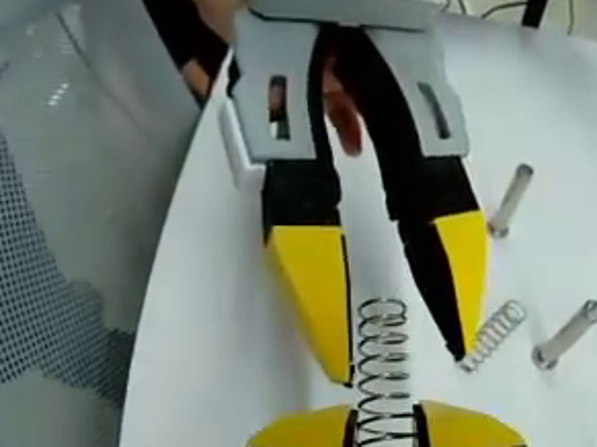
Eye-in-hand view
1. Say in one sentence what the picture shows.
The picture shows a gripper with yellow and black jaws above a white surface with metal springs and pins.
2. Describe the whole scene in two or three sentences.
A grey and black gripper with yellow-tipped jaws is held over a white surface, with part of a hand visible behind it. Two coiled metal springs and two metal pins with wider ends are on the surface, and more yellow and black tips show at the bottom edge. To the left is a grey area with a mesh pattern.
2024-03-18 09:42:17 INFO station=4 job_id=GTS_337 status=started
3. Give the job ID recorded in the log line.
GTS_337
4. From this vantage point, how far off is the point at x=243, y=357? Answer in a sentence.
The range from the camera to the point at x=243, y=357 is 8.7 in.
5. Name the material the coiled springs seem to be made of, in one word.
Metal
